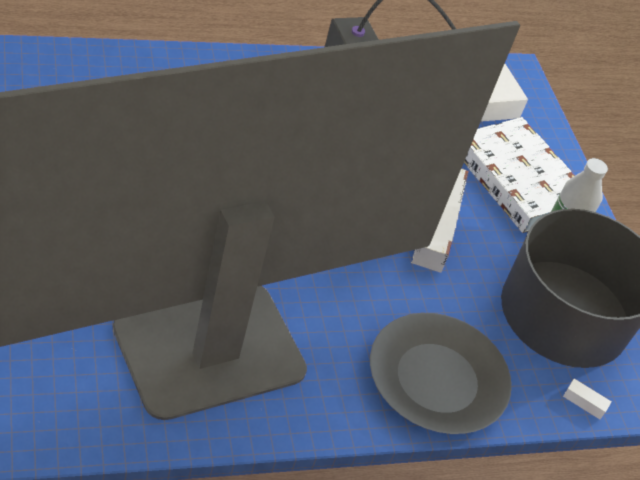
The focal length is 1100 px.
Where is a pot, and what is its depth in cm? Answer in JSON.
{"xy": [581, 276], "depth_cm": 165.2}
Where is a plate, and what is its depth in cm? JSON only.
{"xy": [440, 373], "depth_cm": 147.6}
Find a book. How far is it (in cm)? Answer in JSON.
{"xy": [517, 170], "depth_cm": 173.7}
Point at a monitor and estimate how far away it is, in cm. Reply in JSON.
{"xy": [228, 197], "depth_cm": 120.6}
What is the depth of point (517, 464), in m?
2.240
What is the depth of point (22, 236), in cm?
111.0
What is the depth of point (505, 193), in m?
1.706
